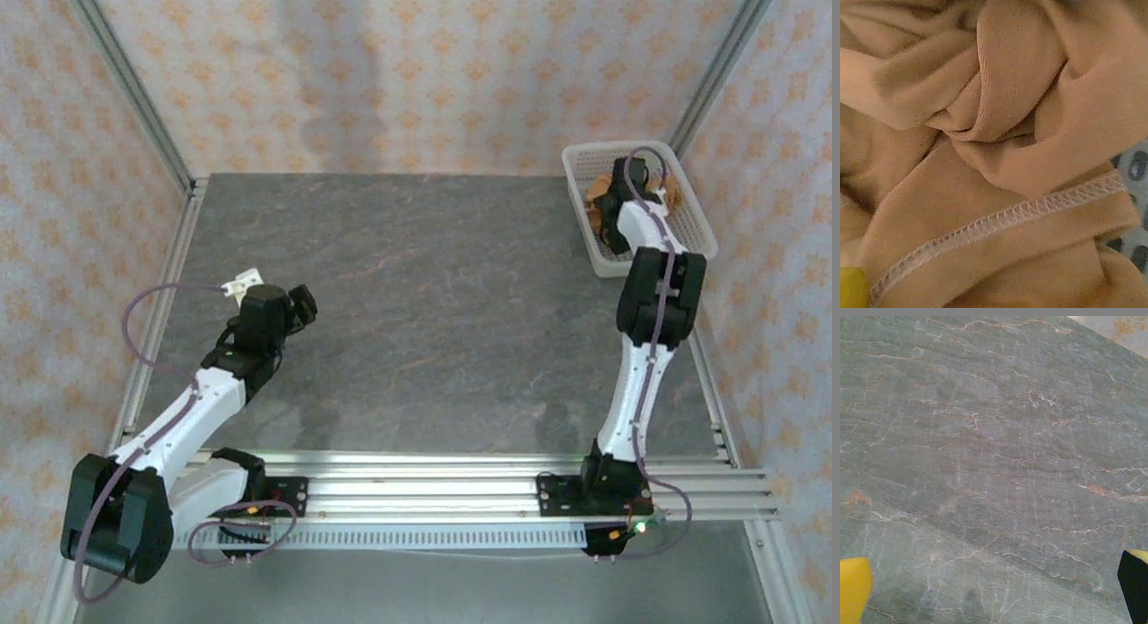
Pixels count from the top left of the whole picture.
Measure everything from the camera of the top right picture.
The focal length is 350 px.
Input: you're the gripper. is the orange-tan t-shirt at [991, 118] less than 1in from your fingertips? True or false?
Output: False.
